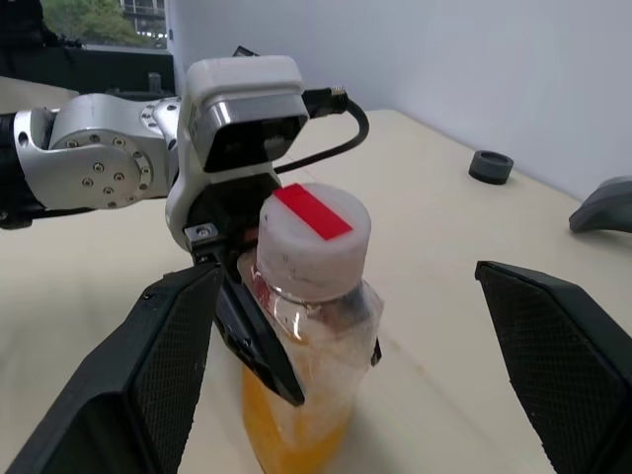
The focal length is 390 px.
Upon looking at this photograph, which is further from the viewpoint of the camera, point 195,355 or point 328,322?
point 328,322

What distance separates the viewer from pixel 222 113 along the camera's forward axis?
147 mm

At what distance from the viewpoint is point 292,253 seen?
13.3 centimetres

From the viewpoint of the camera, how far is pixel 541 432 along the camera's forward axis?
0.252ft

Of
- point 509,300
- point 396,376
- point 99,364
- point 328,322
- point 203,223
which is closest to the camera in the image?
point 99,364

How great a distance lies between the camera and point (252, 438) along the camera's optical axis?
222 mm

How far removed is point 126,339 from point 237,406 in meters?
0.211

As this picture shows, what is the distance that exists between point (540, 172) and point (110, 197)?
26.12 inches

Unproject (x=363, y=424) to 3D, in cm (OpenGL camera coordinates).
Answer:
(3.5, -12.3, -25.3)

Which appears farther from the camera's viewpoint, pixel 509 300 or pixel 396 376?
pixel 396 376

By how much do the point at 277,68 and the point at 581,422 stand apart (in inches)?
5.91

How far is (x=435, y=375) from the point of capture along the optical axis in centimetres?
29.4

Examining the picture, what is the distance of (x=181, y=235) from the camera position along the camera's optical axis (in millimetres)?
219

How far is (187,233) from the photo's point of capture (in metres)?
0.191

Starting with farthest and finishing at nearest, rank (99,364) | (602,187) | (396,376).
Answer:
(602,187), (396,376), (99,364)

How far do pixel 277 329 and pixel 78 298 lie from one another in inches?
9.87

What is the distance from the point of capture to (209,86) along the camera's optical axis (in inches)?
5.78

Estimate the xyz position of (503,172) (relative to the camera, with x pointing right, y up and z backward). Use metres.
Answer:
(0.302, 0.101, -0.605)

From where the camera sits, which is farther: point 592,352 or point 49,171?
point 49,171

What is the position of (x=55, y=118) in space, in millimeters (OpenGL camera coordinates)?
(-150, 69, -226)

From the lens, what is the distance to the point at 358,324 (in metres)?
0.147

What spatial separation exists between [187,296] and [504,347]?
74mm

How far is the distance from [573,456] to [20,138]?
262 mm
